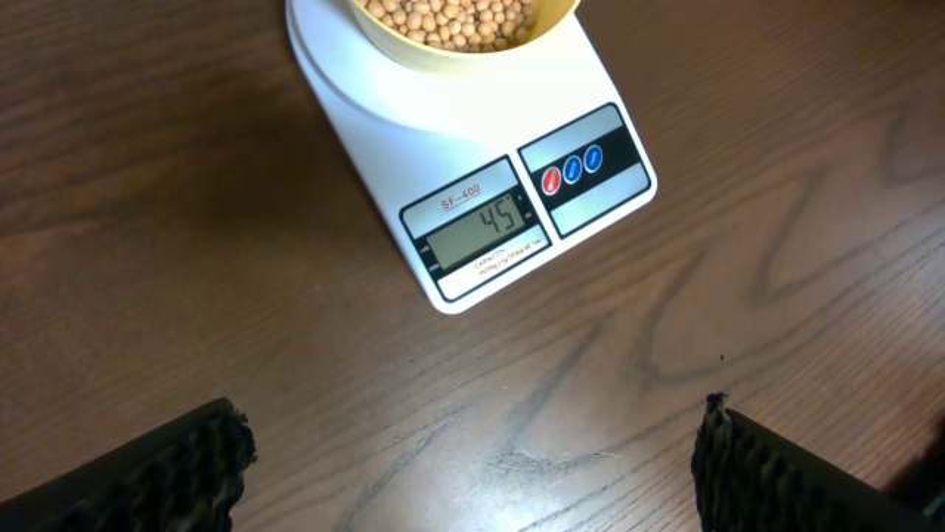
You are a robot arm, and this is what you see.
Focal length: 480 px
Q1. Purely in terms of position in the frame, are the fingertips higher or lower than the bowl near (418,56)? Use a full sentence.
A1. The fingertips are lower in the frame.

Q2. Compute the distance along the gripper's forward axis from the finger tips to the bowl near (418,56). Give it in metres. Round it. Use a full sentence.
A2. Projected onto the approach axis, the distance from the fingertips to the bowl near (418,56) comes to 0.15 m.

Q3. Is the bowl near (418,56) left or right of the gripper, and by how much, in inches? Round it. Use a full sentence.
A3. To line the gripper up with the bowl near (418,56), it needs to move 1 in to the left.

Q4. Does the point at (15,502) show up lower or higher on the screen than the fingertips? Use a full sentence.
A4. In the frame, the point at (15,502) appears lower than the fingertips.

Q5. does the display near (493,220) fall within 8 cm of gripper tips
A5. Nope.

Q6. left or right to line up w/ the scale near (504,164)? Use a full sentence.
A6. The side of the gripper that the scale near (504,164) is on is the right.

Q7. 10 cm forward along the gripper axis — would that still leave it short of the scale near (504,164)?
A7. Yep.

